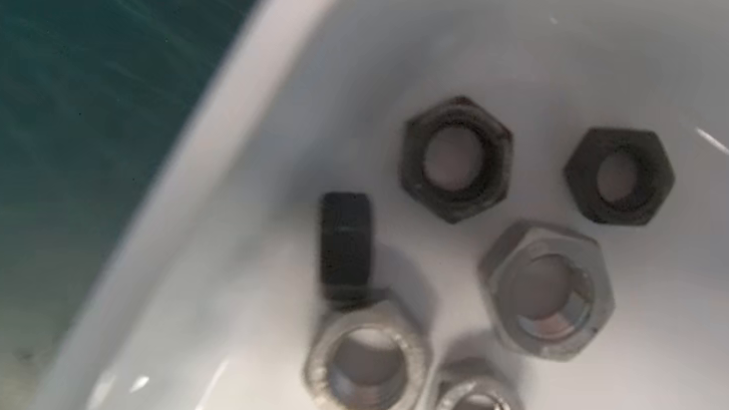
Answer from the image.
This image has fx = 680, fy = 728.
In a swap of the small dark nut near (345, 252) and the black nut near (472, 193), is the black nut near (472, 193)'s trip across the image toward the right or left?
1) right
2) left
2) left
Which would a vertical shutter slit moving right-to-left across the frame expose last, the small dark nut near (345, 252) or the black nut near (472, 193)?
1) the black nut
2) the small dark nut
2) the small dark nut
